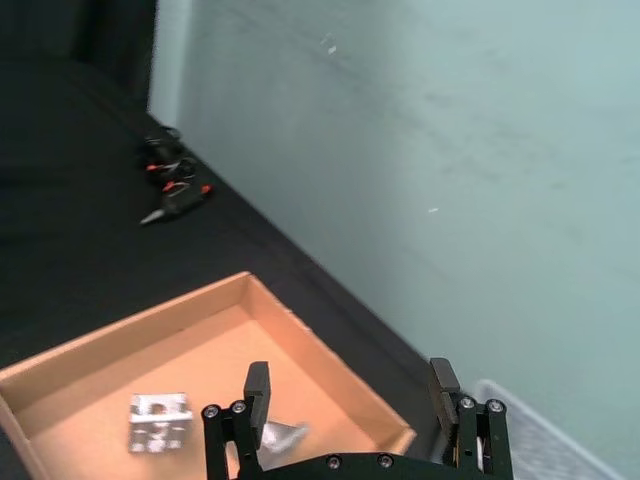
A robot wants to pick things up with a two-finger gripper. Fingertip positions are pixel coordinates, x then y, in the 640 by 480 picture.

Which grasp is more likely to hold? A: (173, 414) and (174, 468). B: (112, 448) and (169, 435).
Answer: A

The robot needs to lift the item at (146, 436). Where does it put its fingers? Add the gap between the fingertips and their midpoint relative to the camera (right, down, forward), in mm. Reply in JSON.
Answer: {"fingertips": [[112, 450], [194, 433]], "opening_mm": 50, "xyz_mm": [-106, 130, 252]}

